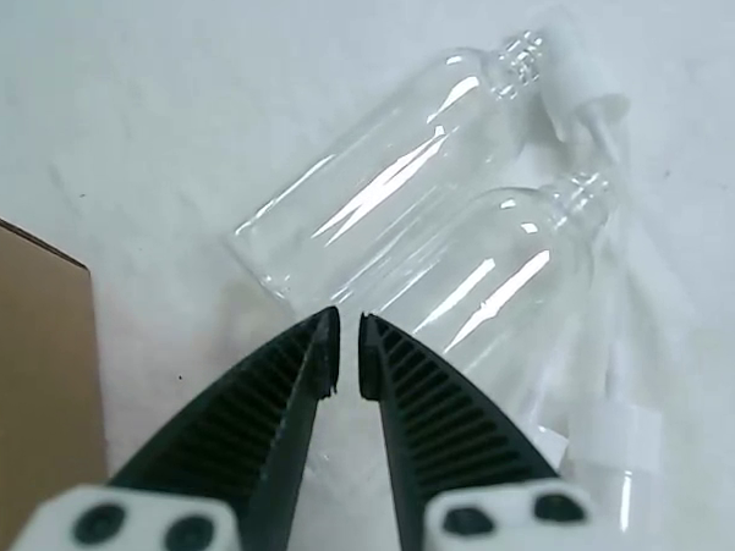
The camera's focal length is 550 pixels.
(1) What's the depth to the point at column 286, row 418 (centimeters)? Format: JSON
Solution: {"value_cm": 10.2}
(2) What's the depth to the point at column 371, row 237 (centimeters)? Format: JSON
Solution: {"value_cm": 18.8}
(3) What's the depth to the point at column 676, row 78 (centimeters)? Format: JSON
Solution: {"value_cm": 19.4}
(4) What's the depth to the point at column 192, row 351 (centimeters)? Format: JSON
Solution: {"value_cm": 18.2}
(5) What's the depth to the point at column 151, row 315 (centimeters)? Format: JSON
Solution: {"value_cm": 18.6}
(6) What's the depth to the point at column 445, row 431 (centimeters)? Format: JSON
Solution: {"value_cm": 9.7}
